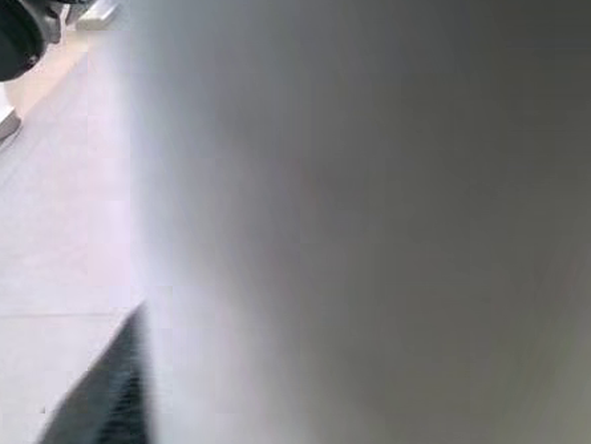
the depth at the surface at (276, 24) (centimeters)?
The surface at (276, 24) sits about 5.0 centimeters away.
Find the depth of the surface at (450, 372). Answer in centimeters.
Its depth is about 5.8 centimeters.
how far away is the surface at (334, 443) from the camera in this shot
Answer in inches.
The depth is 2.4 inches.
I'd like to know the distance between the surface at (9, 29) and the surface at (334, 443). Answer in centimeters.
Around 22.2 centimeters.
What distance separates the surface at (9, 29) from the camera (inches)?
Estimated at 8.5 inches.
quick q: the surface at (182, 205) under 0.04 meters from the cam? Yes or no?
no
